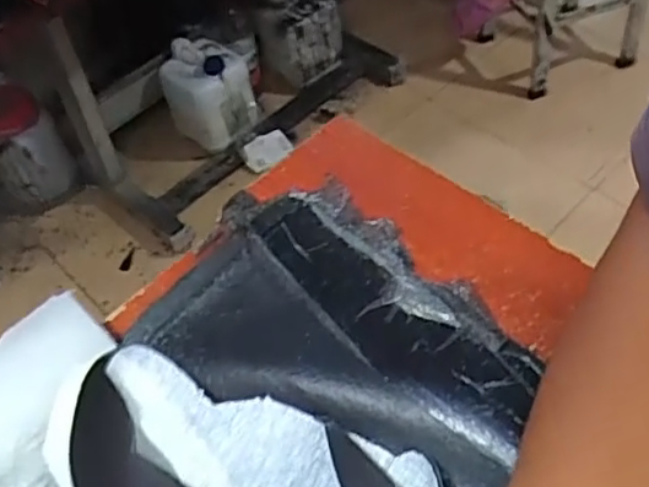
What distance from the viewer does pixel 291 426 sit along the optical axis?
14.22 inches

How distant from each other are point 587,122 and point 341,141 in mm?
1413

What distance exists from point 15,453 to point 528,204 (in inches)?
57.31

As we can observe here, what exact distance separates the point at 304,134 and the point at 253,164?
178mm

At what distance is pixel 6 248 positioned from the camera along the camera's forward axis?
1.736m

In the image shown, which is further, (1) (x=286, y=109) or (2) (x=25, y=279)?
(1) (x=286, y=109)

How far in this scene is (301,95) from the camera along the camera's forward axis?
1918 mm

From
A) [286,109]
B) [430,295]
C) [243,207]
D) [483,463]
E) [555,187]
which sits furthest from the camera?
[286,109]

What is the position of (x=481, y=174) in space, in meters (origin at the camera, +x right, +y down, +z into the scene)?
(0.355, -0.156, 1.705)

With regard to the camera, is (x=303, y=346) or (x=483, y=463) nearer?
(x=483, y=463)

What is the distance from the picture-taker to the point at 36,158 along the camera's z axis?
1.650 meters

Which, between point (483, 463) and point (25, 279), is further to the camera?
point (25, 279)

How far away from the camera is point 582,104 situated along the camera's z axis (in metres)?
1.779

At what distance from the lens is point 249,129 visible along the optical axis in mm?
1824

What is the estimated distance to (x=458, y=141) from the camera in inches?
68.47

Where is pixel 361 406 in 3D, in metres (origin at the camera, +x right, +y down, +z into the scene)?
(0.019, 0.083, 0.384)

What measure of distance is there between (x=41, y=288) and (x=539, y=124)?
48.04 inches

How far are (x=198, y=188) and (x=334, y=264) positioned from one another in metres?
1.388

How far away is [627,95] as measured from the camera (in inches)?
69.90

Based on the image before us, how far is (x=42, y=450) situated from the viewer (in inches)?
13.89

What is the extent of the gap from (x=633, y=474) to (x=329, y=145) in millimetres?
284

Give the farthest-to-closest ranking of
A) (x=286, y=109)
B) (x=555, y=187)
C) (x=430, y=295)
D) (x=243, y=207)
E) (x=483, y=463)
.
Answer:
(x=286, y=109) > (x=555, y=187) > (x=243, y=207) > (x=430, y=295) > (x=483, y=463)

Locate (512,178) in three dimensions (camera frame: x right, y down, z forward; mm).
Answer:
(421, -146, 1690)
